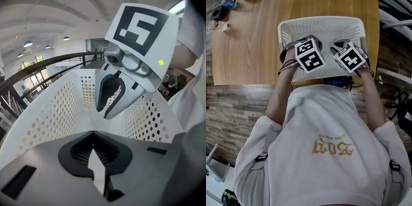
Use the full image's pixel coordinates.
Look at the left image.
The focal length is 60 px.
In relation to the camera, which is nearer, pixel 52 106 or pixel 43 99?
pixel 43 99

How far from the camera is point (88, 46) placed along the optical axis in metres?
4.129

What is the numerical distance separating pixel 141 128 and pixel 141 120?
0.023m

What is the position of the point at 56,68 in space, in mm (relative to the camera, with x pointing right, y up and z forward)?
(-4220, 3253, 4139)

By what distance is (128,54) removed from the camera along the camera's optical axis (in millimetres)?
65

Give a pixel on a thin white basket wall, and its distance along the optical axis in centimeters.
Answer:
[53, 112], 11.4 centimeters

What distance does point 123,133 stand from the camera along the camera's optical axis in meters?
0.250

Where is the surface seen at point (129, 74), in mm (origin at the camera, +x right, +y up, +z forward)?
(41, 43, 86)

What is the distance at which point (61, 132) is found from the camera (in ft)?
0.484

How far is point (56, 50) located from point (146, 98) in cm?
726.2

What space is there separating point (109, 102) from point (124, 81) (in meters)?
0.186

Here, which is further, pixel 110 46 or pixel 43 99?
pixel 43 99

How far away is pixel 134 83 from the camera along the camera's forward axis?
8.8 centimetres

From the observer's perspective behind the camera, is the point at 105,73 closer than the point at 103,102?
Yes

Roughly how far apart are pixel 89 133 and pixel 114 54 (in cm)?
12.6

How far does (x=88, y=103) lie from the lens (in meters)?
0.293

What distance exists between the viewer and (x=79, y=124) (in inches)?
10.64

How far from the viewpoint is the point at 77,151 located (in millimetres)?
57
